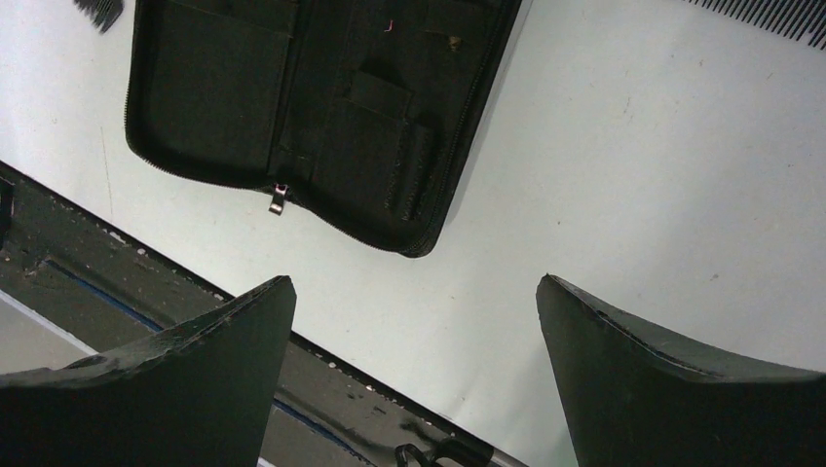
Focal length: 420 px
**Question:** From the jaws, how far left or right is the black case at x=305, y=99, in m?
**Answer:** Estimate: 0.068 meters to the left.

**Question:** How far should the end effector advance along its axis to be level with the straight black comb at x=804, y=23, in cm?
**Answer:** That'd be 11.6 centimeters.

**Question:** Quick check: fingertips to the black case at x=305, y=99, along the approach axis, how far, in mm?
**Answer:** 145 millimeters more.

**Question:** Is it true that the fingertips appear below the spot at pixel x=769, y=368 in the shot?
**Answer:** No.

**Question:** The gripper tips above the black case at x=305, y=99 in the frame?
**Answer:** No.

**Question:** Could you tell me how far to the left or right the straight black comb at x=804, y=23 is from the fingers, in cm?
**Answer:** 17.9 centimeters to the right, roughly.

